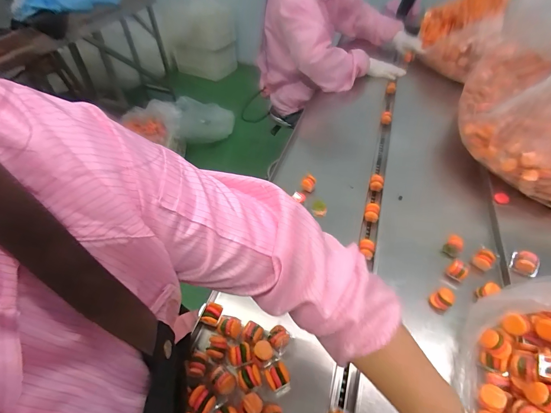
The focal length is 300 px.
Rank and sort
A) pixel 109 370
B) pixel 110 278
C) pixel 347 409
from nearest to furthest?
pixel 110 278 → pixel 109 370 → pixel 347 409

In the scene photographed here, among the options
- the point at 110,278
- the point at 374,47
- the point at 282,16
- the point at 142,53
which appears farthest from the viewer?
the point at 142,53

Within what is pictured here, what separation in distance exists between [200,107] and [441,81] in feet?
4.824

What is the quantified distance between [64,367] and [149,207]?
0.123 m

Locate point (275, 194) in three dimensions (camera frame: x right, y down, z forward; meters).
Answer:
(0.000, -0.012, 0.308)

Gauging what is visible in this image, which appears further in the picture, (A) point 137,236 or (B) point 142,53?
(B) point 142,53

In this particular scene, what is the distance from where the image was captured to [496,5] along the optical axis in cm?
100.5

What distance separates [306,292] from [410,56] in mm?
1133

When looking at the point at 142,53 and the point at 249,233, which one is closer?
the point at 249,233

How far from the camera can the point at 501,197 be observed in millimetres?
662

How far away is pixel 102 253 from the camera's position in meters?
0.204

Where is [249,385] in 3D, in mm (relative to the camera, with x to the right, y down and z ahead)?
(-38, 258, 438)

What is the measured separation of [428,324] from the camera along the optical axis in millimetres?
513

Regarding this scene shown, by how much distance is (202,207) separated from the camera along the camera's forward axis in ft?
0.850

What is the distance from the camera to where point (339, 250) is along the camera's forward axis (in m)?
0.328

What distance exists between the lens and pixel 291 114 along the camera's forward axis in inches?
49.55

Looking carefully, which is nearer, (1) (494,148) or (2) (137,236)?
(2) (137,236)

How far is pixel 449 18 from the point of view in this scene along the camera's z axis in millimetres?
1117

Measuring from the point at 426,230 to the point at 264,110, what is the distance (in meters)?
0.837

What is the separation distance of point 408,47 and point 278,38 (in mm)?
475

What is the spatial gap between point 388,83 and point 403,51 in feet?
0.622

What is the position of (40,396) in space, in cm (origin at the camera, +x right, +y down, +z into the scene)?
(-15.2, 12.3, 19.7)

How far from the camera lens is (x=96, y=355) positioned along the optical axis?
0.751ft
